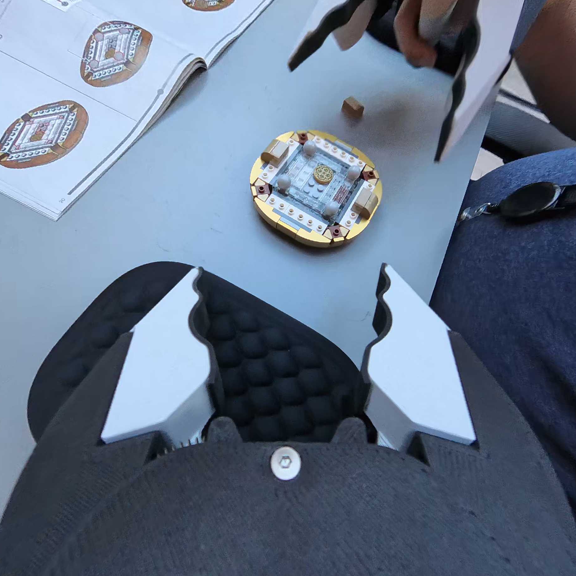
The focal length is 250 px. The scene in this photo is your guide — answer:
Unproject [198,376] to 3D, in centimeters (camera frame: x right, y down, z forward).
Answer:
(-2.5, 2.5, 7.3)

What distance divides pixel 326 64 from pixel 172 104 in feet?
0.537

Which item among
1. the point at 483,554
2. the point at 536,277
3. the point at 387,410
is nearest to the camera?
the point at 483,554

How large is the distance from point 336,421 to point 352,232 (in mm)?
127

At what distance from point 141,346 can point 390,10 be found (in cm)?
40.1

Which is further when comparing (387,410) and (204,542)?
(387,410)

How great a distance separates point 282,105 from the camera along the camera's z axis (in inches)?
9.43

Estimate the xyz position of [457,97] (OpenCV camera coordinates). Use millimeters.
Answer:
(115, -129, 168)

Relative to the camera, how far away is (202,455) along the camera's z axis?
0.052 meters

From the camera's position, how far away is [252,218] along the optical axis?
201 millimetres

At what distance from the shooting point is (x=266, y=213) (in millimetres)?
183

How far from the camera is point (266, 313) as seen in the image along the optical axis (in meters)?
0.161

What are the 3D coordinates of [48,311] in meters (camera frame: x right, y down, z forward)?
(-0.151, 0.015, 0.164)

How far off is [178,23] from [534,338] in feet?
1.330

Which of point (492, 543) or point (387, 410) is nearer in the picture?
point (492, 543)

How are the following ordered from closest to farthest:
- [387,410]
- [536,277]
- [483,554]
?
[483,554] < [387,410] < [536,277]

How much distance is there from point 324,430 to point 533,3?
0.276 metres

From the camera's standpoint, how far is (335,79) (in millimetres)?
259

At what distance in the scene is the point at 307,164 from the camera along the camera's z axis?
0.655 feet

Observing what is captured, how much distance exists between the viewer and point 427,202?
0.226 meters

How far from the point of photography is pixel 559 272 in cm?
15.4

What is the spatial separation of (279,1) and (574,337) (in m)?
0.418
